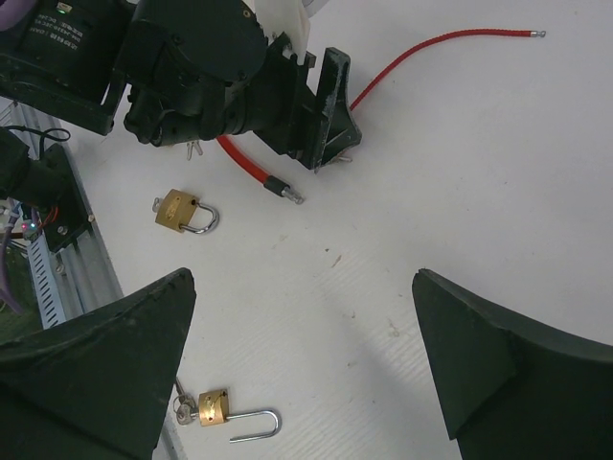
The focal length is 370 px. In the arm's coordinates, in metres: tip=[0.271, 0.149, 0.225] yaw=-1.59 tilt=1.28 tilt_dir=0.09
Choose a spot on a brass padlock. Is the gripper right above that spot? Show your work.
Brass padlock: at (175, 210)
Where the gripper would land: (387, 335)
Error right in the picture ≈ -0.241 m
Error up in the picture ≈ 0.152 m
Picture right, in the arm's axes = (cos(yaw), sin(yaw)) = (cos(-1.59), sin(-1.59)) = (-0.019, -1.000)
Picture up, in the arm's axes = (-sin(yaw), cos(yaw)) = (1.000, -0.019)
Move = error right × picture right + error up × picture up = -0.241 × (-0.019, -1.000) + 0.152 × (1.000, -0.019) = (0.157, 0.238) m
Target = tip + move = (0.271, 0.149) + (0.157, 0.238) = (0.428, 0.387) m
Distance to move = √(0.157² + 0.238²) = 0.285 m
Lined up (within 0.02 m)? 0.285 ≥ 0.02, so no
